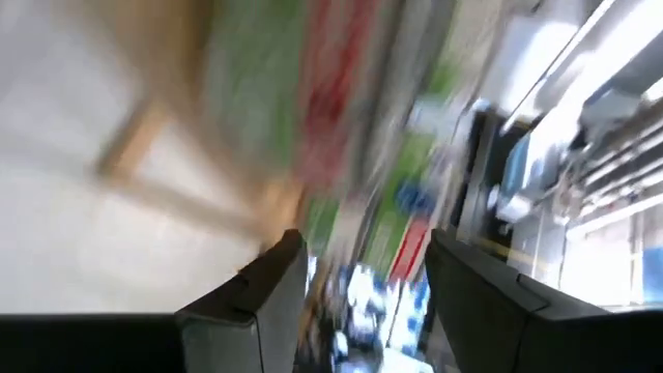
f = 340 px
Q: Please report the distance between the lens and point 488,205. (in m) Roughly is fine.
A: About 3.1 m
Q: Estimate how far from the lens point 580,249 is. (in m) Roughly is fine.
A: About 2.3 m
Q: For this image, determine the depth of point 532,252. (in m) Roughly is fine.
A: About 2.8 m
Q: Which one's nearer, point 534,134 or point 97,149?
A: Point 97,149
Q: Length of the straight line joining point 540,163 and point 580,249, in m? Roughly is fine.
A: About 0.7 m
